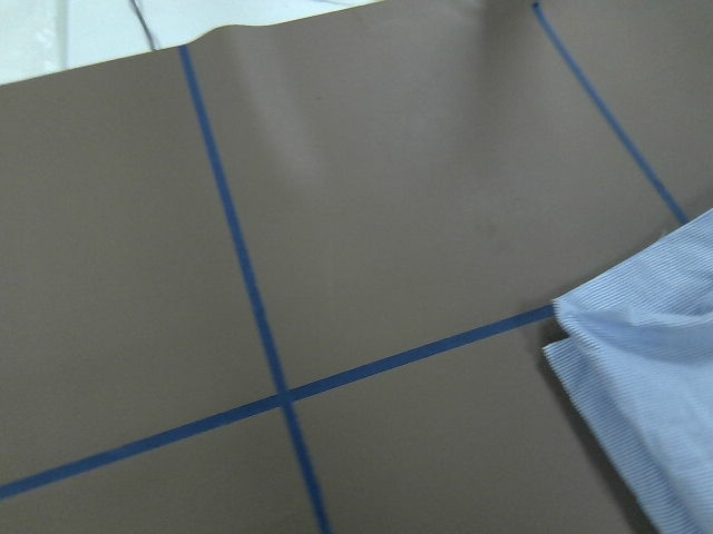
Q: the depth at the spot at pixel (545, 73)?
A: 55.4 cm
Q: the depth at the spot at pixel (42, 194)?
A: 48.6 cm
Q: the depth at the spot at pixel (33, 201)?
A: 48.2 cm
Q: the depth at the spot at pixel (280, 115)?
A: 52.7 cm
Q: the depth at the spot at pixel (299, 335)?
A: 43.2 cm
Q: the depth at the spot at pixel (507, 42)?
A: 57.2 cm
